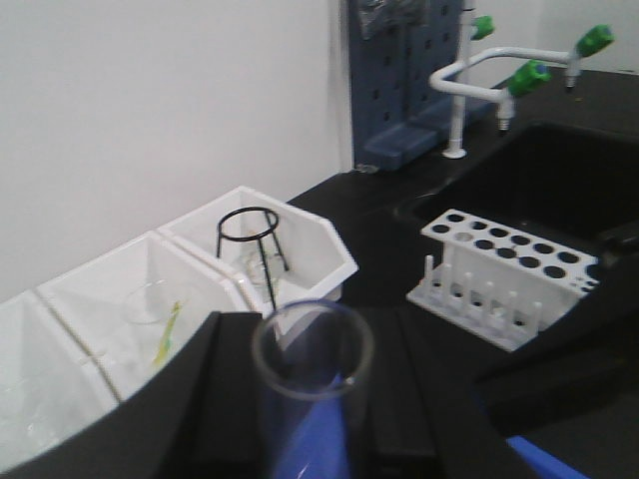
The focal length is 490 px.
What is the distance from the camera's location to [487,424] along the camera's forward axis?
7.9 centimetres

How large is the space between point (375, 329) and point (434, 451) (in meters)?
0.03

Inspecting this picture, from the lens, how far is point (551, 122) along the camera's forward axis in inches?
43.48

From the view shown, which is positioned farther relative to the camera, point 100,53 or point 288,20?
point 288,20

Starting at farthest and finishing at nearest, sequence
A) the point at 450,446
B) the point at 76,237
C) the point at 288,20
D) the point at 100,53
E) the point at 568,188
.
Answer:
the point at 568,188 > the point at 288,20 > the point at 76,237 > the point at 100,53 > the point at 450,446

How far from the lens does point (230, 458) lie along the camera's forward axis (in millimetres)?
75

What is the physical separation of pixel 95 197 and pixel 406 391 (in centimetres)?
66.7

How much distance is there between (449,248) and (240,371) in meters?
0.56

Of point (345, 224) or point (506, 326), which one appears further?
point (345, 224)

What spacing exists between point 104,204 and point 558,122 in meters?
0.96

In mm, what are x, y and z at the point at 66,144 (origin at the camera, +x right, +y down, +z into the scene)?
(-309, -95, 626)

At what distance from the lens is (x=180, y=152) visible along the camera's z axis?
2.446 feet

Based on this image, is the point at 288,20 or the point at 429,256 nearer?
the point at 429,256

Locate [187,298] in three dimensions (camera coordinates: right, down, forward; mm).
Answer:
(-155, 102, 622)

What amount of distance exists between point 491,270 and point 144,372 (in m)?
0.43

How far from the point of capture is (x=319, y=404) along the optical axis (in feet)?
0.26

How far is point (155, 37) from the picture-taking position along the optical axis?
66.5 centimetres

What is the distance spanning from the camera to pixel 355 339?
92 millimetres

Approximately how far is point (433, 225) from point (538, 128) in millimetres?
608

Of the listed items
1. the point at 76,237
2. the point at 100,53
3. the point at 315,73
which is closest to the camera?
the point at 100,53

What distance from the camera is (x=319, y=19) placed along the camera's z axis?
0.86 metres

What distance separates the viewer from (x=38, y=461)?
0.07m

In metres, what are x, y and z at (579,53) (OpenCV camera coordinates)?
(0.479, -0.294, 0.877)
